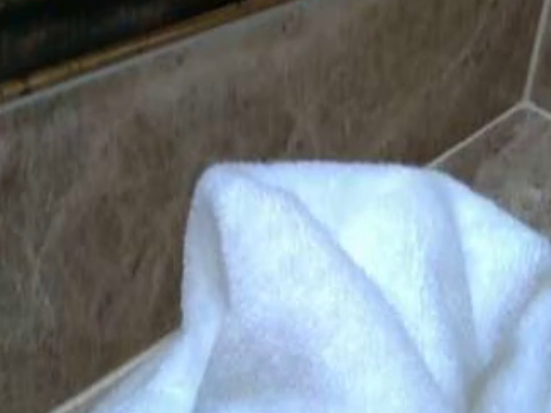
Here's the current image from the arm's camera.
(1) Depth to the point at (536, 126), please. Use mm. Digits only.
Solution: 429
(2) I'd like the distance from the camera to the point at (87, 184). Use mm. Digits only.
Solution: 254
(3) How far is the point at (90, 16) from where the picture was taken (mm)? Digits only.
Solution: 207
(4) What's the distance from my viewpoint to the point at (432, 150) (mm)? Digits only.
Solution: 377
(5) Could you estimate how far the point at (225, 109) is from the camera (mm)? Digits only.
Solution: 268
(6) I'm trying to tell which is farther from the camera, the point at (46, 330) or the point at (391, 121).
Solution: point at (391, 121)
(7) How far off is the point at (90, 16) from the point at (87, 184) (mm)? Digits only.
Solution: 67
(8) How far apart, point to point, are the point at (391, 121) and the point at (432, 150) (mm)? Digits only.
Solution: 56
